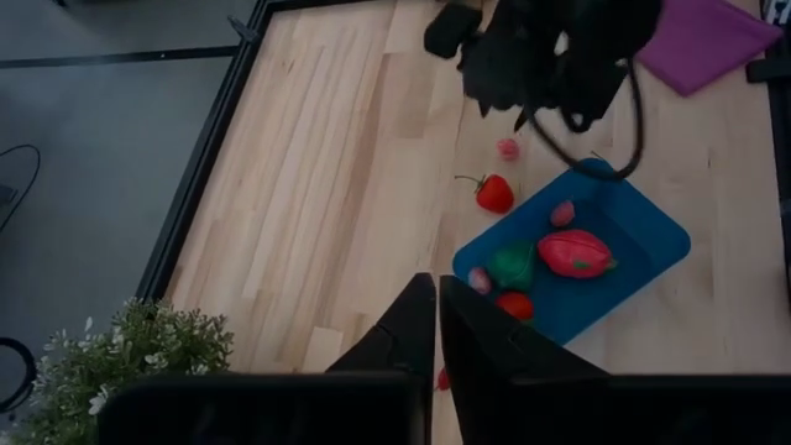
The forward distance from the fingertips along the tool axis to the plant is 19.2 centimeters.
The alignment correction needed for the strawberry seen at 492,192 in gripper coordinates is 9.7 centimeters right and 6.5 centimeters down.
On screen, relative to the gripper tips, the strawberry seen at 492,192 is higher.
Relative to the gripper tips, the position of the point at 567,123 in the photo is higher.
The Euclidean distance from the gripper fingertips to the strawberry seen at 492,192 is 37.1 centimeters.
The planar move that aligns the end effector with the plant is 21.6 centimeters left and 15.4 centimeters down.
